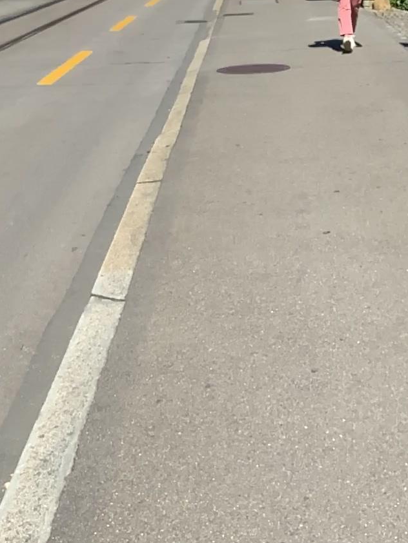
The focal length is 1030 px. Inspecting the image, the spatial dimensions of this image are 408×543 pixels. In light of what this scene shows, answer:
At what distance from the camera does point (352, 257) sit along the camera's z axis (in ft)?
13.6

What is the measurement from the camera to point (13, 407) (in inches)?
133

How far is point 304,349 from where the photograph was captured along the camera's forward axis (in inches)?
132

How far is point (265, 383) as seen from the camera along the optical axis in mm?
3136

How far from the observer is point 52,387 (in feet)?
11.1

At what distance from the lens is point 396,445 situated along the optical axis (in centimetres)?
269

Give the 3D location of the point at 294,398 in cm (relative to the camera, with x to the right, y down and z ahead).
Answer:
(27, 37, 302)

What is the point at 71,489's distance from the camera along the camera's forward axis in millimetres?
2682

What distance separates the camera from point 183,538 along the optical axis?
7.82 ft

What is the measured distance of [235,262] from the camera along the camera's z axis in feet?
13.9
